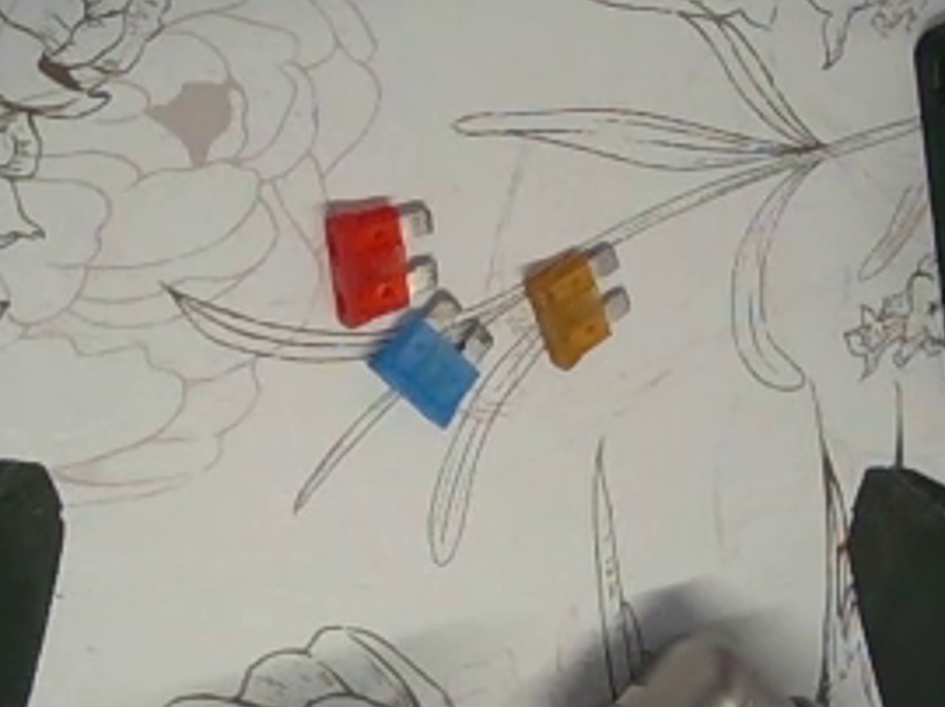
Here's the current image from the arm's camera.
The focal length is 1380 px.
Tell me the distance from the viewpoint to the orange fuse near (x=568, y=306). Measure in cm. Answer in JSON.
=> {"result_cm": 25.2}
Tell me the distance from the viewpoint to the blue fuse near (x=428, y=369). Measure in cm. Answer in JSON.
=> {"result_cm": 24.3}
Tell me the distance from the viewpoint to the loose red fuse near (x=369, y=253). Measure in cm. Answer in JSON.
=> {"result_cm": 23.0}
